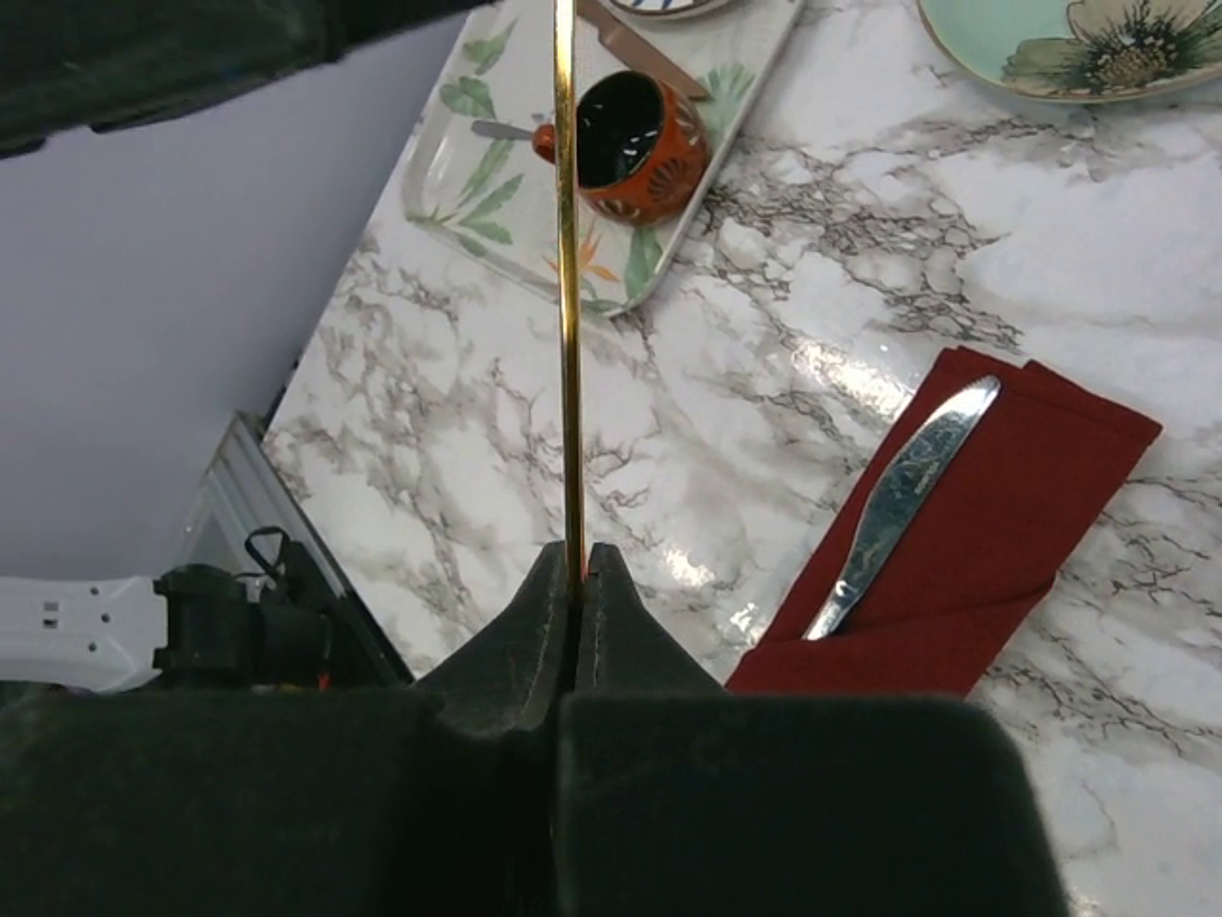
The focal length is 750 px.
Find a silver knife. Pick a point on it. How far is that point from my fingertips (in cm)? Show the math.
Where the fingertips would meet: pixel (585, 562), depth ≈ 14.9 cm
Silver knife: pixel (909, 476), depth ≈ 33.4 cm
Forward = object depth − fingertip depth = 33.4 − 14.9 = 18.5 cm
Right of the fingertips ≈ 13.7 cm
Down from the fingertips ≈ -1.3 cm
Distance = √(forward² + right² + down²) = √(18.5² + 13.7² + (-1.3)²) = 23.1 cm
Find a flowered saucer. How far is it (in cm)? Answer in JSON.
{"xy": [1041, 48], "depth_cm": 34.0}
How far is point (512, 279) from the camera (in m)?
0.547
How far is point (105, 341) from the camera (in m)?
0.655
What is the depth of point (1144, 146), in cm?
31.7
